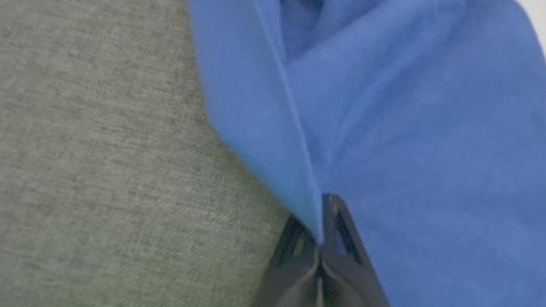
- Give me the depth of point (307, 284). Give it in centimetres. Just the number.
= 7.4
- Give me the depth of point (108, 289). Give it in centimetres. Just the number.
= 8.9
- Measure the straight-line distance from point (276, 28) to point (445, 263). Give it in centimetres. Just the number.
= 7.6
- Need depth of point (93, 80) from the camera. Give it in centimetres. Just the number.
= 10.7
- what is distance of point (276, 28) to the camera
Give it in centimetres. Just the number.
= 10.4
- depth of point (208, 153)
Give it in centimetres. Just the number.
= 10.1
